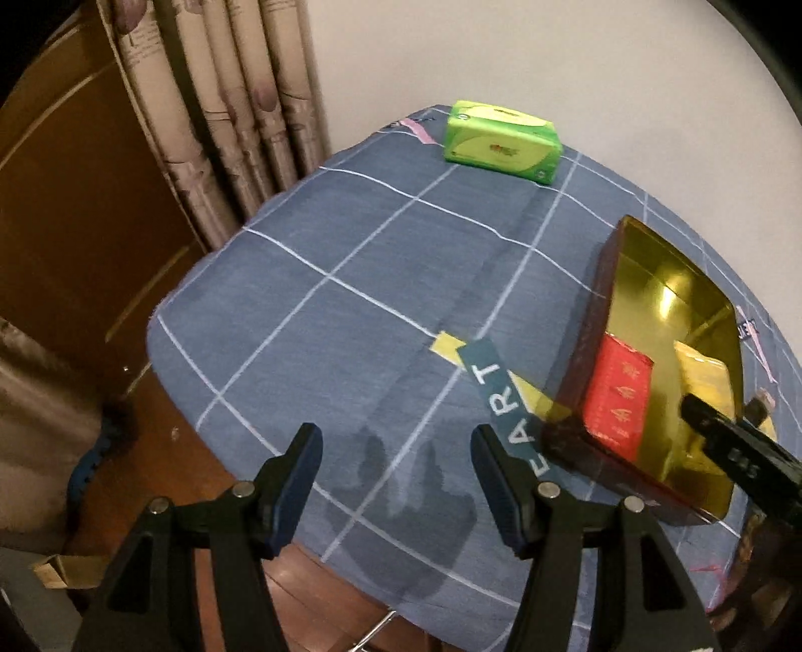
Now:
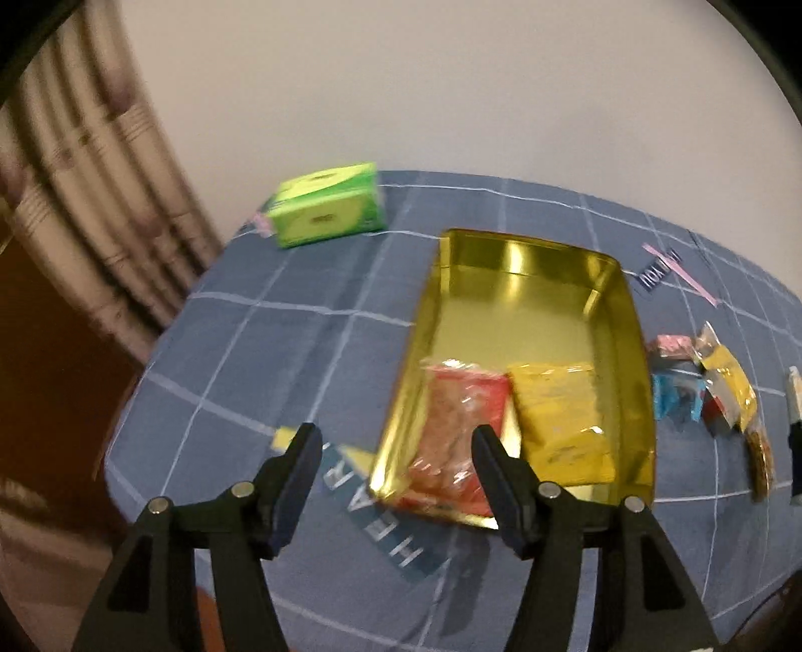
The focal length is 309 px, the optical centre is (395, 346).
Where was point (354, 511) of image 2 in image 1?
[514, 444]
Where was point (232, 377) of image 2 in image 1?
[379, 261]
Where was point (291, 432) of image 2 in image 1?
[454, 341]
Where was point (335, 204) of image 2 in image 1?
[524, 143]
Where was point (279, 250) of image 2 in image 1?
[441, 159]
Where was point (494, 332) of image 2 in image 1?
[641, 319]
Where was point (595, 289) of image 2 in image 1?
[708, 322]
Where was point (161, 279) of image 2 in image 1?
[256, 153]
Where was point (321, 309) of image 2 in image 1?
[493, 231]
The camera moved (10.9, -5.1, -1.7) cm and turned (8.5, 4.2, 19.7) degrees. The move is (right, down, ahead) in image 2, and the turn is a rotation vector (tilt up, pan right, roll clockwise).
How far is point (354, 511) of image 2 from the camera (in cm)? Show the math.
Same point in image 1: (514, 444)
Lens distortion: too large to triangulate
Estimated depth ≈ 18.9 cm
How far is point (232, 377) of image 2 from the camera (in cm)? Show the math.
Same point in image 1: (379, 261)
Lens distortion: too large to triangulate
Estimated depth ≈ 26.5 cm
